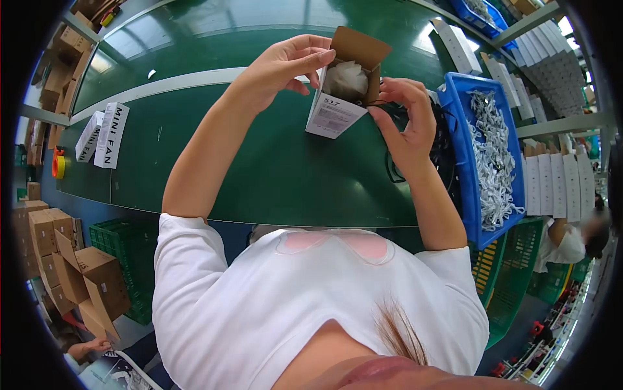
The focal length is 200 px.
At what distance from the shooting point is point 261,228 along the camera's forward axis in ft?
1.79

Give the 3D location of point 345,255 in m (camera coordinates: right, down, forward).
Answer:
(0.033, 0.087, 0.239)

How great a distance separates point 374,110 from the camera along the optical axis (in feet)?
0.69

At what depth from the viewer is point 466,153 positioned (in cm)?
36.1

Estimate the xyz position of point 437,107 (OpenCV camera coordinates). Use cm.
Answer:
(29.8, -19.7, 41.2)

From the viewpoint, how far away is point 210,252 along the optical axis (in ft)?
0.76

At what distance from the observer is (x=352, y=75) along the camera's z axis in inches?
8.00

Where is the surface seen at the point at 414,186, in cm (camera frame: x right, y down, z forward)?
(14.4, 0.1, 27.8)

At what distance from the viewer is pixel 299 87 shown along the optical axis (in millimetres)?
251

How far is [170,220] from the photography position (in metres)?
0.23

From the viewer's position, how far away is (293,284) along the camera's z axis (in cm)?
20.5

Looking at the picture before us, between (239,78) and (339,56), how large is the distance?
0.393 feet

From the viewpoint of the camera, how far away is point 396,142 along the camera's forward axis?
22.4 centimetres
